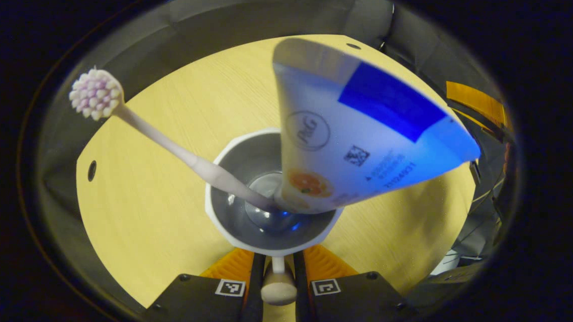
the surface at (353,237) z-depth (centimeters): 18
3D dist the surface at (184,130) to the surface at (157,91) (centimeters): 16
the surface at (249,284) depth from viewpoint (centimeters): 6
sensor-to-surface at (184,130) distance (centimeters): 20
